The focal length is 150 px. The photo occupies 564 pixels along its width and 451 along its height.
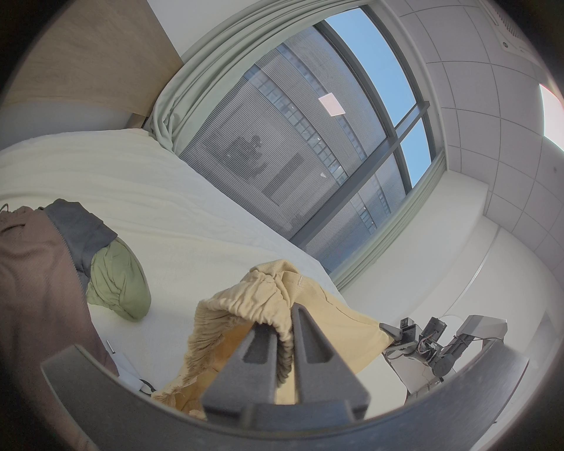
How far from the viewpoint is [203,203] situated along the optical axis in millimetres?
644

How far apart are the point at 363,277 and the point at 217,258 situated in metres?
2.090

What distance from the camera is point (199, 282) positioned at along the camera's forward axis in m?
0.323

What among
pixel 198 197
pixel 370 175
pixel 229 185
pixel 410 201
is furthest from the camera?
pixel 410 201

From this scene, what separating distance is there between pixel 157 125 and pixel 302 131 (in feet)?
3.370

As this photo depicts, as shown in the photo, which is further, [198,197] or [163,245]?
[198,197]

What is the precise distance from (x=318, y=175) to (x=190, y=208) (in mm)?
1154

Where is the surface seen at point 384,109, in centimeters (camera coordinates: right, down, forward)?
(101.4, -115.7, 108.9)

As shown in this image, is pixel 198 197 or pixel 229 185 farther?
pixel 229 185

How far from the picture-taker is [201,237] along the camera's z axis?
0.459m

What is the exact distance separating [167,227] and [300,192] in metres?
1.184

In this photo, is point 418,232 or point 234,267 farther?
point 418,232

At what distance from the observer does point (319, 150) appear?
48.45 inches

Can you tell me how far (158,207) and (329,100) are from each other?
1.413 meters

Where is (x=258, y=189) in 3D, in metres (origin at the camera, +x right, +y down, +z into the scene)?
(-0.192, -0.311, 1.250)

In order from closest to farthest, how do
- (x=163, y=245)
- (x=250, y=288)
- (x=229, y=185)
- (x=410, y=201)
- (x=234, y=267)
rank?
(x=250, y=288), (x=163, y=245), (x=234, y=267), (x=229, y=185), (x=410, y=201)

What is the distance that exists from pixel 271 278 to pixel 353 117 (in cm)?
163.4

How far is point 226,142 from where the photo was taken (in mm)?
989

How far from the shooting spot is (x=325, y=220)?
4.733 ft

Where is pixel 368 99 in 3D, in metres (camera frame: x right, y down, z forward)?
(0.850, -1.231, 1.084)

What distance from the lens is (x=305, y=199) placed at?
4.722ft

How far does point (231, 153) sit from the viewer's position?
104.1cm

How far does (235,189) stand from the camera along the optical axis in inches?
46.80
